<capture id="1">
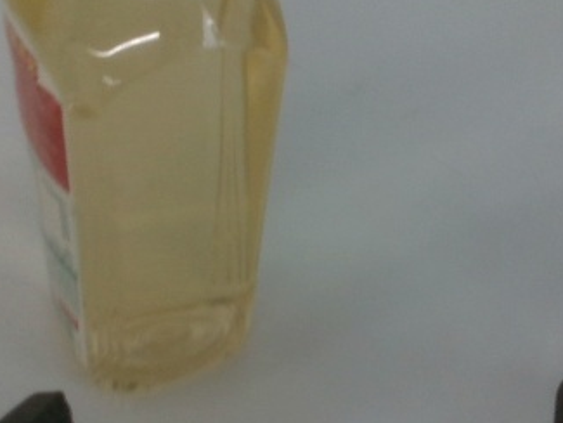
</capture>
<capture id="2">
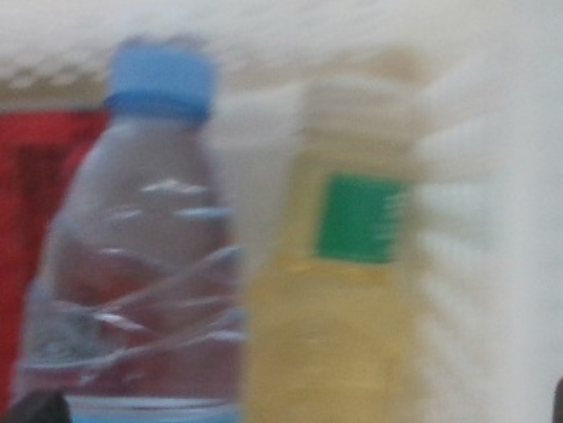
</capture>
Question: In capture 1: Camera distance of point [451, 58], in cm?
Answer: 43.8

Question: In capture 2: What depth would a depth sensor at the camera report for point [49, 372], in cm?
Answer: 21.0

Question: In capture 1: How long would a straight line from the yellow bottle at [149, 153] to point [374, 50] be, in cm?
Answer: 26.7

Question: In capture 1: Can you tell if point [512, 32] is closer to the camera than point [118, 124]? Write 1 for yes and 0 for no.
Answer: 0

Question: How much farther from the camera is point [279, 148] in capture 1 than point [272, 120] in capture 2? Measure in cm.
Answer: 7.5

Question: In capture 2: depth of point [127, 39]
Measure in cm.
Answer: 23.6

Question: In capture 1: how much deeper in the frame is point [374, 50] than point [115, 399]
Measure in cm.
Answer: 18.3

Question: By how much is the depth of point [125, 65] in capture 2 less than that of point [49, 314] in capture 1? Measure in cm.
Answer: 5.0

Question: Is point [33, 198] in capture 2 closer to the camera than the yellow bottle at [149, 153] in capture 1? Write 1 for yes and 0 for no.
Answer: 0

